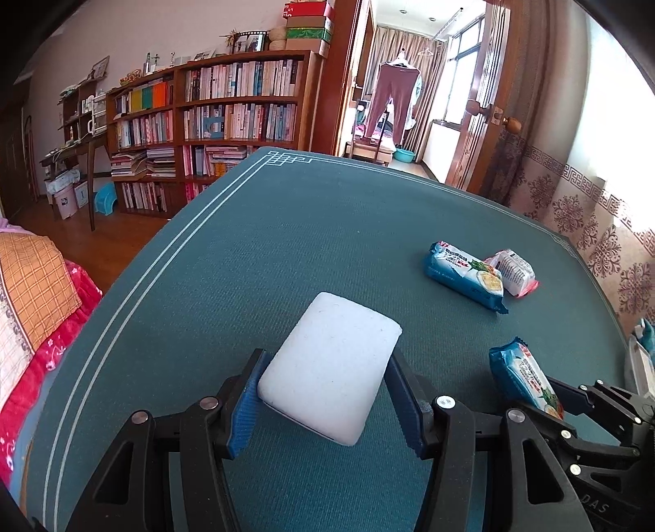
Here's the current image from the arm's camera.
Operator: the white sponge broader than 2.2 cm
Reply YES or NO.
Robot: YES
